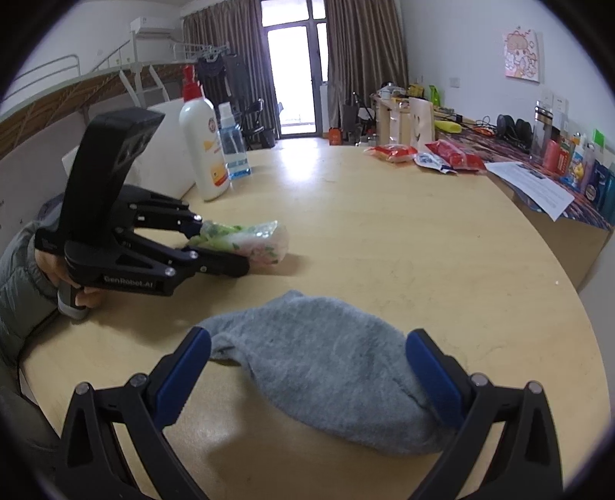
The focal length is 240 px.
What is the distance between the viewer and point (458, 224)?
0.221 m

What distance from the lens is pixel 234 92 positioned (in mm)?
2552

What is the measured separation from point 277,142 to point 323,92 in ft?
3.448

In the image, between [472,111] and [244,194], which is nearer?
[244,194]

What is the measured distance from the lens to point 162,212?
0.173m

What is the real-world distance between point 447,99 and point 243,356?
2.258 m

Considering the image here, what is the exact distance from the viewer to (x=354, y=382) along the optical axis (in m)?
0.109

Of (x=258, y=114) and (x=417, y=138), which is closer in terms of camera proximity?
(x=417, y=138)

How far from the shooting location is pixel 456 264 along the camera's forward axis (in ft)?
0.586

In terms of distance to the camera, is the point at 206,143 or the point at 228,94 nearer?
the point at 206,143

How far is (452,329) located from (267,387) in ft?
0.409

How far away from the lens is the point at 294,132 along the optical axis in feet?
10.856

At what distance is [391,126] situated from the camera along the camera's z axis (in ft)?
4.916

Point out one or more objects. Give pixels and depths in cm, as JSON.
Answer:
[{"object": "grey sock", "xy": [326, 369], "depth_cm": 11.5}, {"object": "white lotion bottle", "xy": [204, 145], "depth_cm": 25.6}]

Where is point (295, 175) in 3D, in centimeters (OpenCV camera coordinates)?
(-1.8, -12.9, 33.7)

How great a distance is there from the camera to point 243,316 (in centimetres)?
12.7

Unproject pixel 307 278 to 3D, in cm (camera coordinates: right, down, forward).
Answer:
(0.0, 1.3, 18.3)

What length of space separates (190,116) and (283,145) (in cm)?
315.4
